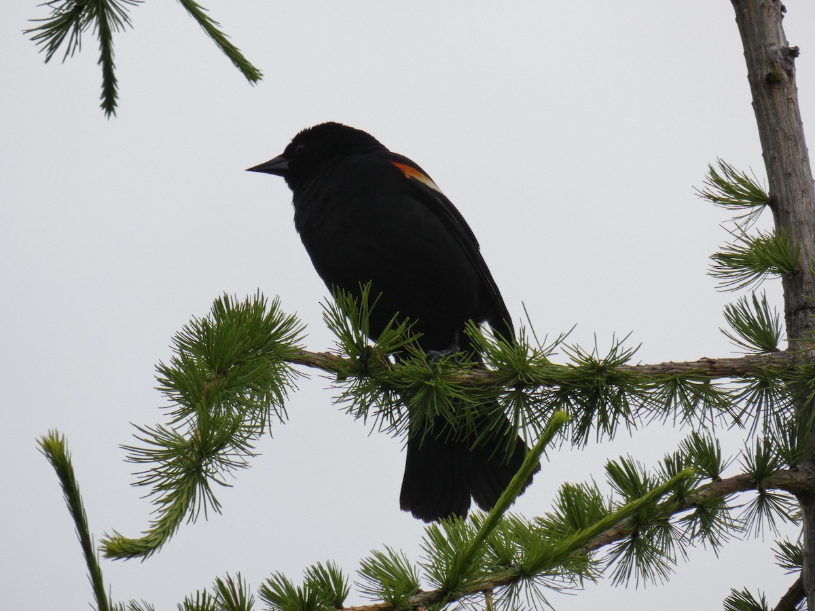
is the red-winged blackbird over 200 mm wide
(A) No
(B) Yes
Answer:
A
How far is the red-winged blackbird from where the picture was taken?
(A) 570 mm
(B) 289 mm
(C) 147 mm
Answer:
A
